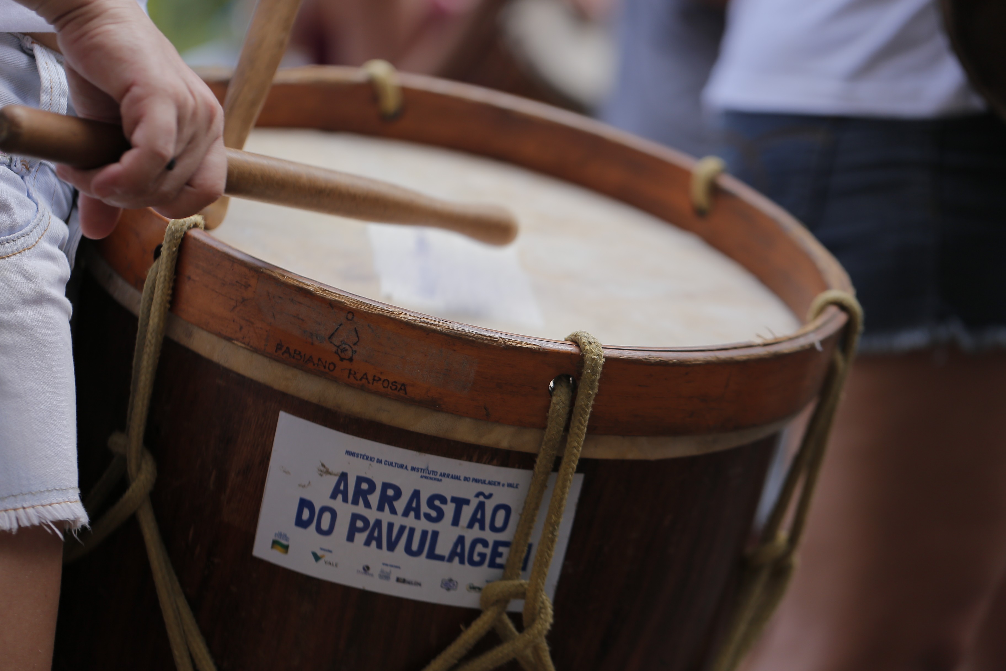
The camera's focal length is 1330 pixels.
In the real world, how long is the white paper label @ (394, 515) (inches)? approx. 6.7 in
